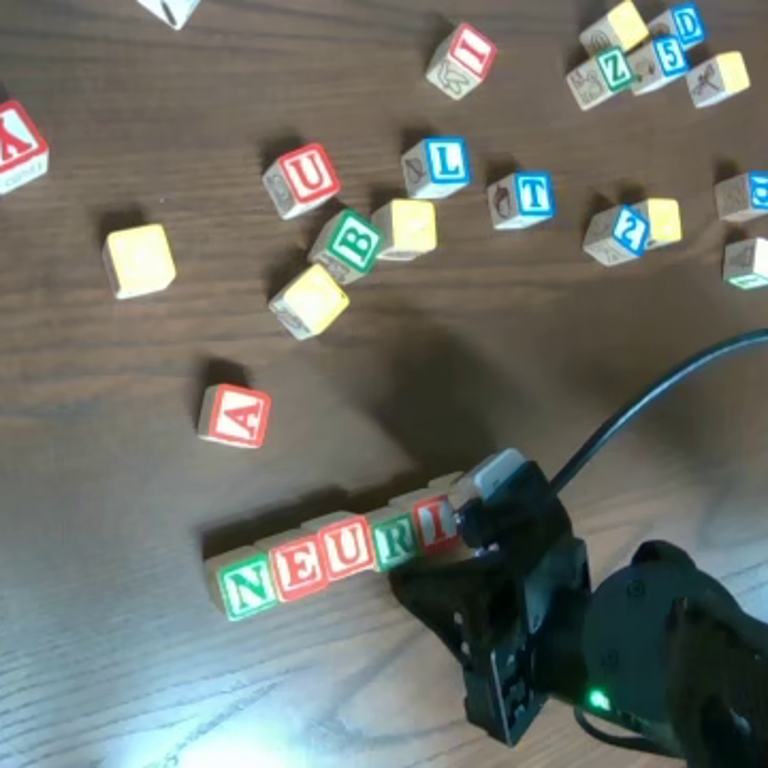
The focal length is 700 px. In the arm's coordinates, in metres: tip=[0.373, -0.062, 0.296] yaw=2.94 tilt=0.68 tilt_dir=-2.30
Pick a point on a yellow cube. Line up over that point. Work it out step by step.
Yellow cube: at (137, 259)
Where the gripper would land: (97, 506)
Gap right in the picture ≈ 0.011 m
Gap up in the picture ≈ 0.130 m
Picture right, in the arm's axes = (cos(yaw), sin(yaw)) = (cos(2.94), sin(2.94)) = (-0.980, 0.200)
Picture up, in the arm's axes = (-sin(yaw), cos(yaw)) = (-0.200, -0.980)
Move = gap right × picture right + gap up × picture up = 0.011 × (-0.980, 0.200) + 0.130 × (-0.200, -0.980) = (-0.037, -0.125) m
Goal = tip + move = (0.373, -0.062) + (-0.037, -0.125) = (0.336, -0.187) m
Length of the move = √((-0.037)² + (-0.125)²) = 0.130 m
Lined up already (within 0.02 m)? 0.130 ≥ 0.02, so no
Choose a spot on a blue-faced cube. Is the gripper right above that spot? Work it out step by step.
Blue-faced cube: at (436, 169)
Where the gripper would land: (97, 506)
Gap right in the picture ≈ 0.191 m
Gap up in the picture ≈ 0.209 m
Picture right, in the arm's axes = (cos(yaw), sin(yaw)) = (cos(2.94), sin(2.94)) = (-0.980, 0.200)
Picture up, in the arm's axes = (-sin(yaw), cos(yaw)) = (-0.200, -0.980)
Move = gap right × picture right + gap up × picture up = 0.191 × (-0.980, 0.200) + 0.209 × (-0.200, -0.980) = (-0.229, -0.167) m
Goal = tip + move = (0.373, -0.062) + (-0.229, -0.167) = (0.144, -0.229) m
Length of the move = √((-0.229)² + (-0.167)²) = 0.283 m
Lined up (within 0.02 m)? 0.283 ≥ 0.02, so no
